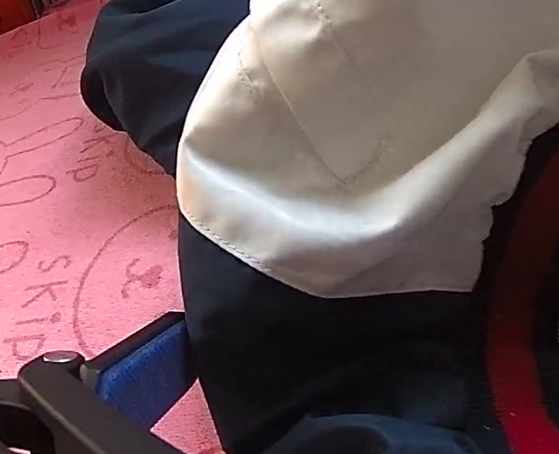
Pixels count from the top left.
I need the actual distance from the spot at pixel (x=166, y=114) to the spot at pixel (x=48, y=94), not the on-screen one. -> 0.161 m
Give the depth of the spot at pixel (x=18, y=284) relative to the camera. -> 0.237 m
From the camera's point of view, which is nearer: the spot at pixel (x=390, y=5) or the spot at pixel (x=166, y=114)? -> The spot at pixel (x=390, y=5)
Which is the more faraway one, the spot at pixel (x=225, y=308) or the spot at pixel (x=48, y=94)? -> The spot at pixel (x=48, y=94)
What's the depth of the spot at pixel (x=141, y=14) in this frame? -> 0.256 m
Estimate the camera's range to the spot at pixel (x=295, y=107). -> 0.120 m
